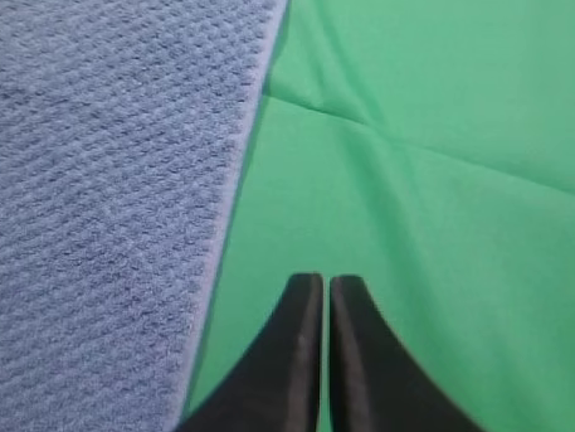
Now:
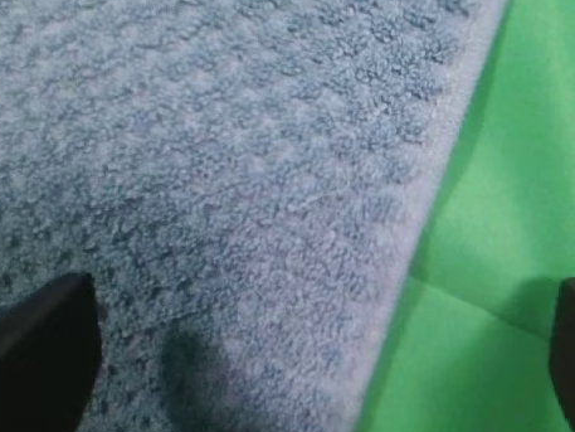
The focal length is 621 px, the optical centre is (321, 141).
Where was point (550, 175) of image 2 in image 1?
[313, 45]
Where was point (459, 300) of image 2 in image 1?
[284, 96]
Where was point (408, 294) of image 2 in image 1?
[263, 96]
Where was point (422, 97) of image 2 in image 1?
[262, 19]
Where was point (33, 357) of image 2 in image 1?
on the gripper
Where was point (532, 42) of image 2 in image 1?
out of view
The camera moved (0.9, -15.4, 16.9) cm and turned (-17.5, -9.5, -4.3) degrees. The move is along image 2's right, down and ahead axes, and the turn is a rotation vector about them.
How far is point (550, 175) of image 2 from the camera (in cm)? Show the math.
In image 1: (313, 45)
Lens distortion: small
Without the rotation = (313, 45) rotated by (17.5, 9.5, 4.3) degrees = (438, -165)
Disparity in y = -165 - 175 = -340 px
Pixels from centre = -165 - 141 = -306 px
Depth = (focal length · move down - pixels from centre · move ahead) / disparity = (621 · (-15.4) - (-306) · 16.9) / (-340) = (-9563.4 - (-5171.4)) / (-340) = -4392 / (-340) = 12.9 cm
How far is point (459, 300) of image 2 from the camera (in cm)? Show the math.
In image 1: (284, 96)
Lens distortion: small
Without the rotation = (284, 96) rotated by (17.5, 9.5, 4.3) degrees = (400, -105)
Disparity in y = -105 - 300 = -405 px
Pixels from centre = -105 - 141 = -246 px
Depth = (focal length · move down - pixels from centre · move ahead) / disparity = (621 · (-15.4) - (-246) · 16.9) / (-405) = (-9563.4 - (-4157.4)) / (-405) = -5406 / (-405) = 13.3 cm
